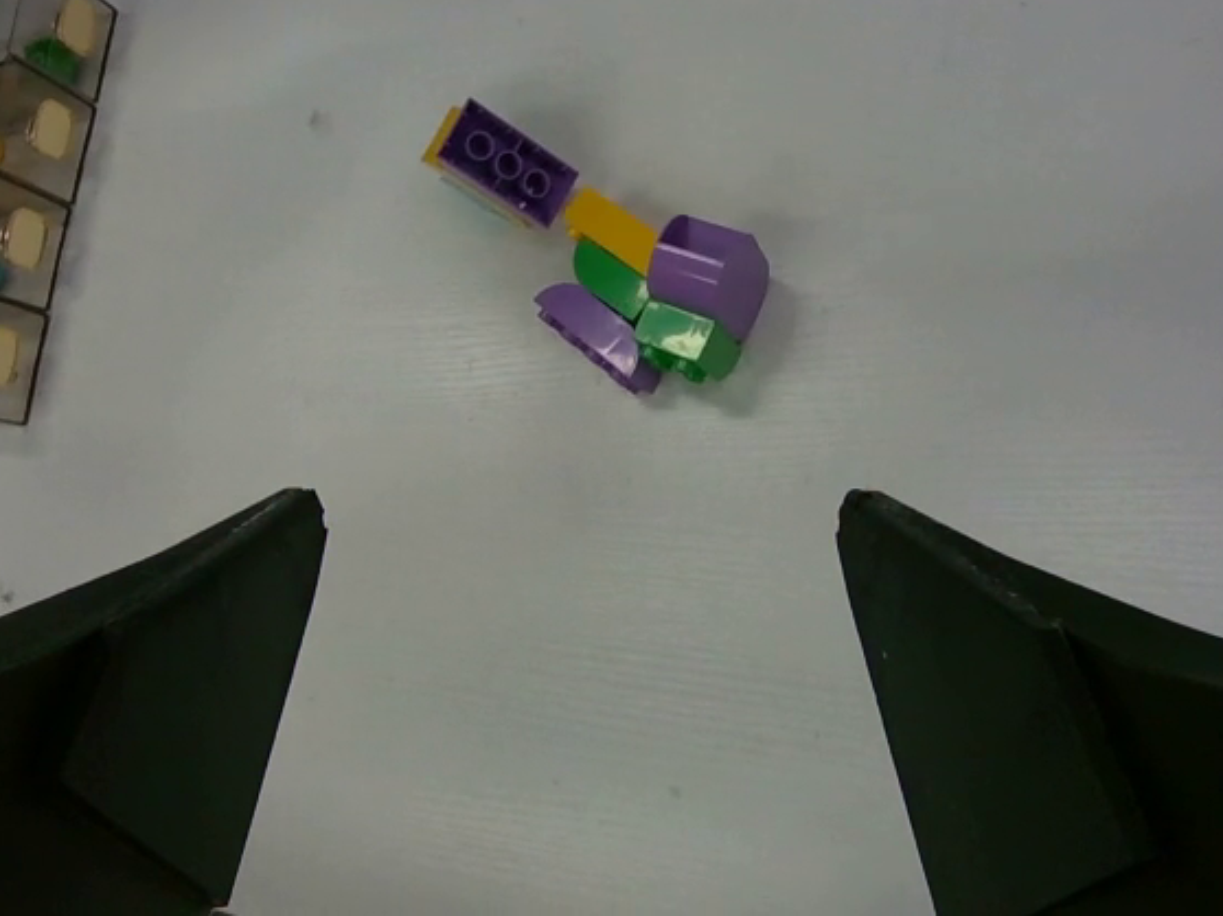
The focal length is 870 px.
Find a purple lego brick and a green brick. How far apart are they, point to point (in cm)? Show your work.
Purple lego brick: at (570, 307), depth: about 38.8 cm
Green brick: at (687, 345), depth: about 34.5 cm
Offset in the image plane: about 5.0 cm
Depth offset = 38.8 - 34.5 = 4.3 cm
Distance = sqrt(offset in the image plane^2 + depth offset^2) = sqrt(5.0^2 + 4.3^2) = 6.6 cm
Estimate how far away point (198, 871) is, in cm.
10.5
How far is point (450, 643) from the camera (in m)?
0.408
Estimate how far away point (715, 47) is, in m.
0.426
